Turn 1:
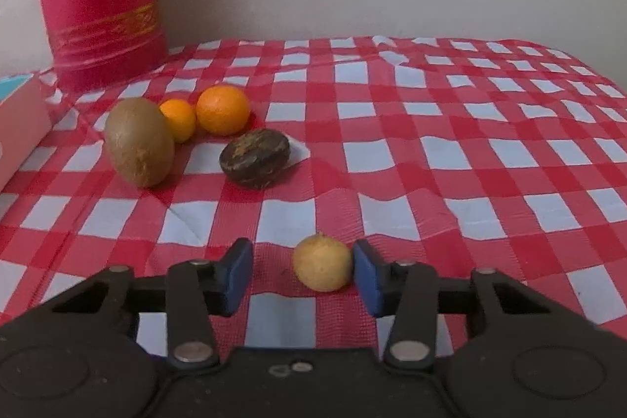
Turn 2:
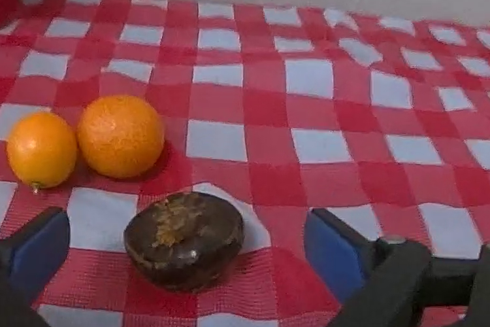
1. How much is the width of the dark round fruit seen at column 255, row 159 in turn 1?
About 0.042 metres
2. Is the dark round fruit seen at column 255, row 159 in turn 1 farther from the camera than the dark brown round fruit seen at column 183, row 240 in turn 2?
Yes
